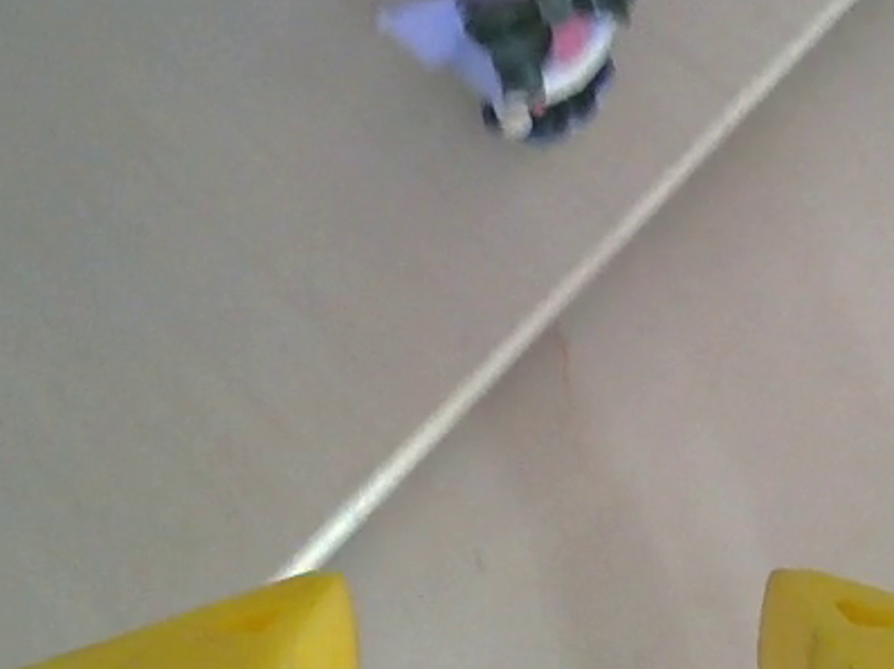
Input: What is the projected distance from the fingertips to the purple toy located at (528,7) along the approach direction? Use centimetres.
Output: 9.1 cm.
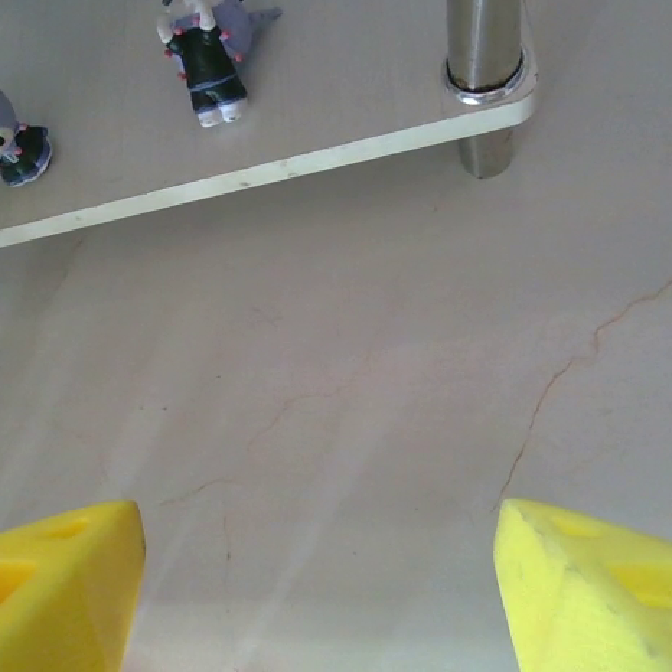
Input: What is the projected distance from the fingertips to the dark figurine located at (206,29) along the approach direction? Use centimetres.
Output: 17.5 cm.
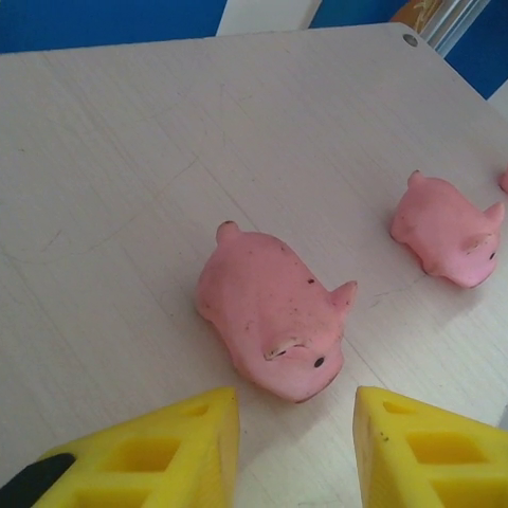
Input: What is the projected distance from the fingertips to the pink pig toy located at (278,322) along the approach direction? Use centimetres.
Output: 1.2 cm.
